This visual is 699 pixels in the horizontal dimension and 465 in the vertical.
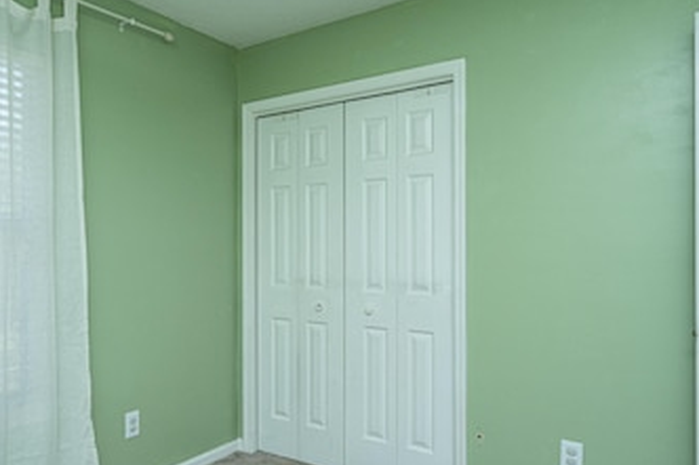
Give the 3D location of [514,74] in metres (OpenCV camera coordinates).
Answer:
(0.70, -0.69, 2.52)

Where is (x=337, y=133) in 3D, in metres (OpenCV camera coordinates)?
(-0.08, -0.53, 3.00)

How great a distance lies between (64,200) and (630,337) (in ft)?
7.60

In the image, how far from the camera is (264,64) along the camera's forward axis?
3217 millimetres

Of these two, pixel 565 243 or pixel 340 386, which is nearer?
pixel 565 243

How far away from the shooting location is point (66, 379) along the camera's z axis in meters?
2.23

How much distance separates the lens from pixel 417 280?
2790 millimetres

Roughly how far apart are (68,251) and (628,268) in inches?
88.3

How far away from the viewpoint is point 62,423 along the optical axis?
2.23m

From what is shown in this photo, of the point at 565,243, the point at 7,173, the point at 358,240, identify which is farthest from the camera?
the point at 358,240

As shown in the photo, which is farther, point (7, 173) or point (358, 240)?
point (358, 240)

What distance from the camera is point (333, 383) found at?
3.04 m

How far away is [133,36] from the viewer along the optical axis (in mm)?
2608

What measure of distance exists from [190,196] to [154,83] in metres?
0.63

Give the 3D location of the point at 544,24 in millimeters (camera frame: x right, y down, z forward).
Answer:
(803, -885, 2456)

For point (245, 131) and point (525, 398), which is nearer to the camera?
point (525, 398)

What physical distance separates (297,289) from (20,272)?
1.49 m

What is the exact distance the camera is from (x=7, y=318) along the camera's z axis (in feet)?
6.52

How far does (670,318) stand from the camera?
2241mm

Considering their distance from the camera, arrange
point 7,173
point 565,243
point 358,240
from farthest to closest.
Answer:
point 358,240
point 565,243
point 7,173

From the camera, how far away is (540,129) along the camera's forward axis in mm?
2470

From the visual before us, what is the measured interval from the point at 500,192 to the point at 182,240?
1.60 metres

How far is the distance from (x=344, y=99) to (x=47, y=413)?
6.65ft
